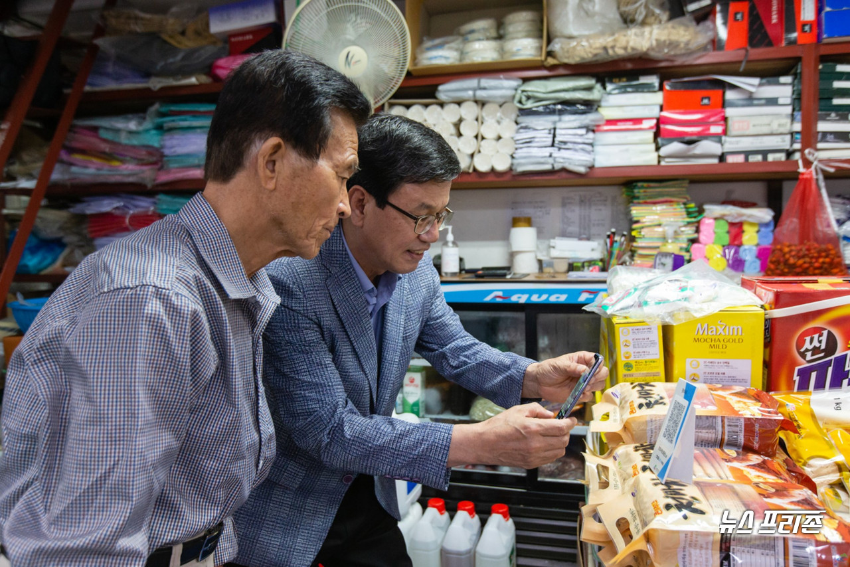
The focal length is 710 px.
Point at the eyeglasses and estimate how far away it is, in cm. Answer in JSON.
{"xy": [427, 219], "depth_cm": 128.0}
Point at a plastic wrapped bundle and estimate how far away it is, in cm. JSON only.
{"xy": [637, 42], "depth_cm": 215.9}
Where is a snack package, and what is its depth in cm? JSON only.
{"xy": [704, 469], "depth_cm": 102.0}
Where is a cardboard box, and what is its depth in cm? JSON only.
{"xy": [717, 348], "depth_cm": 126.4}
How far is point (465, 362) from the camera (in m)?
1.495
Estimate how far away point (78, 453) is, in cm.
81.7
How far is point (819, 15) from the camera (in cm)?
210.1
